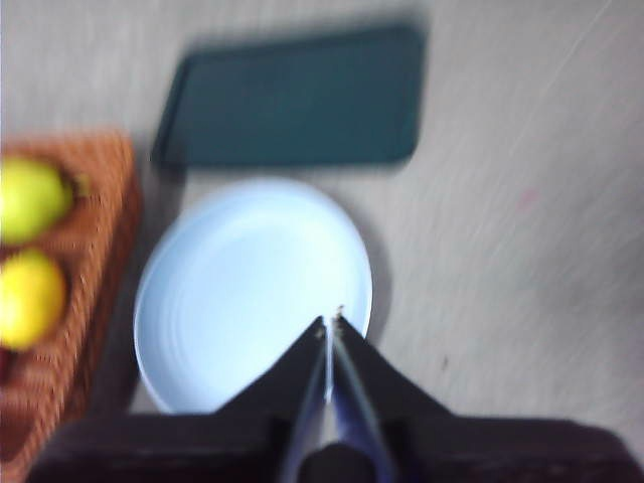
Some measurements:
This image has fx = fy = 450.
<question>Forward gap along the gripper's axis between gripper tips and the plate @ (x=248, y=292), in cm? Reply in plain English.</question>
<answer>Still 23 cm.</answer>
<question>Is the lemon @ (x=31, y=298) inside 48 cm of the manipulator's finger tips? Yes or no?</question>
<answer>yes</answer>
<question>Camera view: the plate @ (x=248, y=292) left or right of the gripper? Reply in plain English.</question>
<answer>Left, no doubt.</answer>
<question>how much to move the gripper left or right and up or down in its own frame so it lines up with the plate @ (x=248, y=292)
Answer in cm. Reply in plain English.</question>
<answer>Go 7 cm left and 10 cm down.</answer>
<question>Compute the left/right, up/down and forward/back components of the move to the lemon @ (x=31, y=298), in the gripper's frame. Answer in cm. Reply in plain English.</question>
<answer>Move the gripper 25 cm left, 11 cm down and 24 cm forward.</answer>
